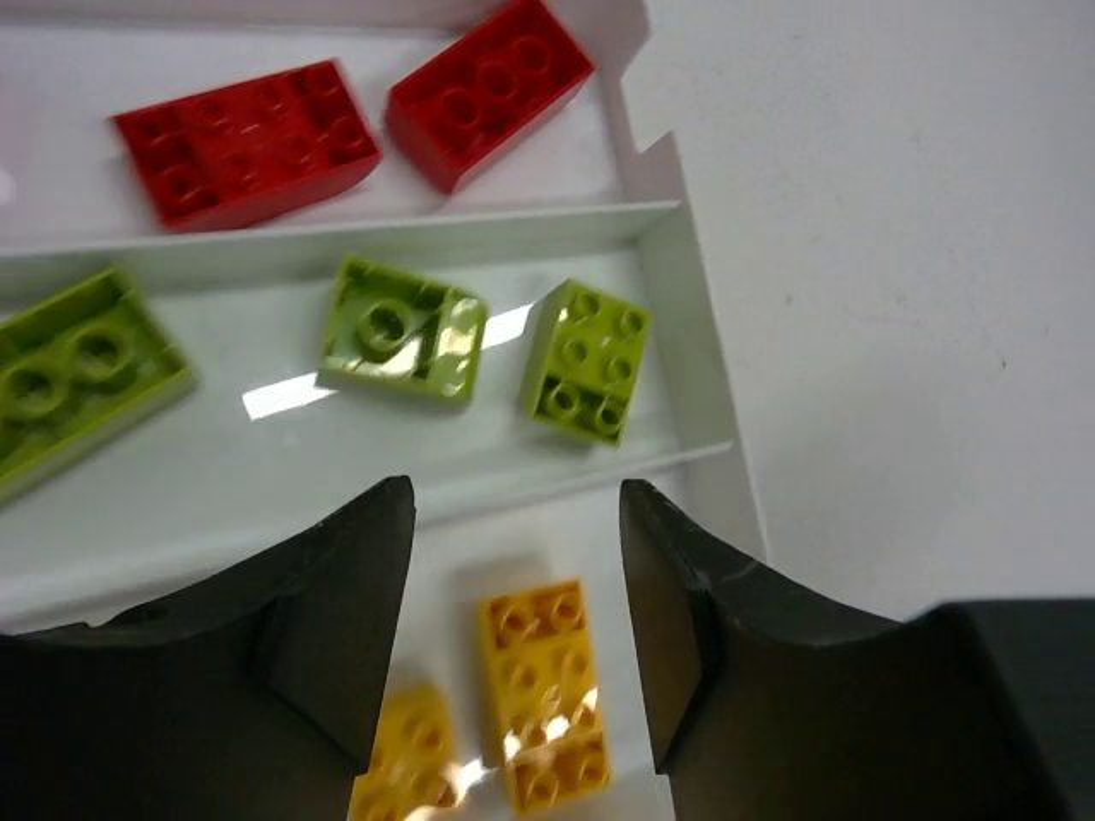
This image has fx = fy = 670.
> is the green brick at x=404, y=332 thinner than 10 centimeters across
Yes
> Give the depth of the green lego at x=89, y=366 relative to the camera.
The green lego at x=89, y=366 sits about 16.1 centimeters away.
